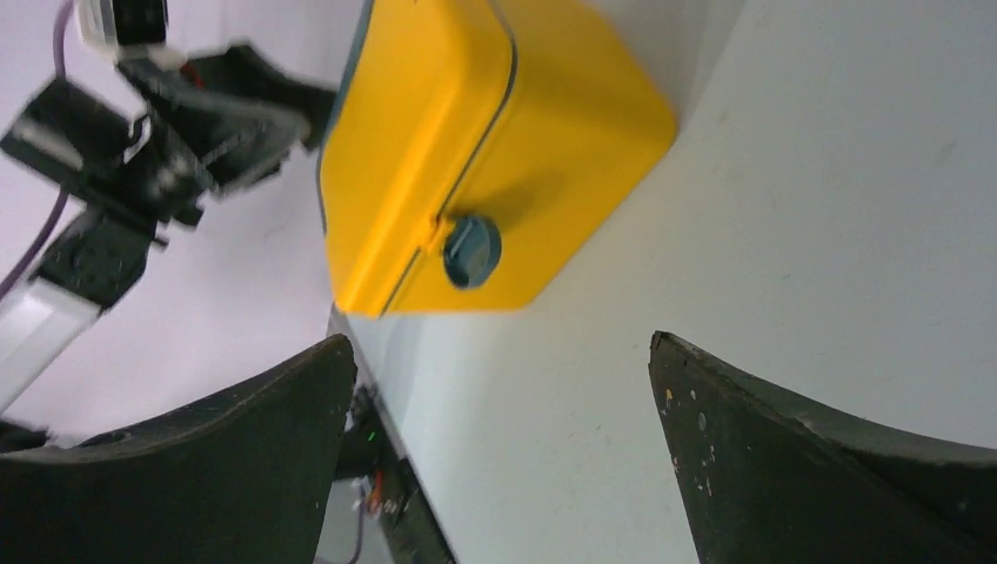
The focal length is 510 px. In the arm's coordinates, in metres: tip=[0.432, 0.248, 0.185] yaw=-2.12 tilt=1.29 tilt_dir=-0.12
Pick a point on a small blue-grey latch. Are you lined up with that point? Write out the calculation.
Small blue-grey latch: pixel (472, 247)
Where the gripper would land, going straight down: (786, 352)
Error right in the picture ≈ -0.113 m
Error up in the picture ≈ 0.060 m
Picture right, in the arm's axes = (cos(yaw), sin(yaw)) = (cos(-2.12), sin(-2.12)) = (-0.522, -0.853)
Picture up, in the arm's axes = (-sin(yaw), cos(yaw)) = (0.853, -0.522)
Move = error right * picture right + error up * picture up = -0.113 * (-0.522, -0.853) + 0.060 * (0.853, -0.522) = (0.110, 0.065) m
Goal = tip + move = (0.432, 0.248) + (0.110, 0.065) = (0.542, 0.313) m
Length of the move = sqrt(0.110^2 + 0.065^2) = 0.128 m
Lined up (within 0.02 m)? 0.128 >= 0.02, so no
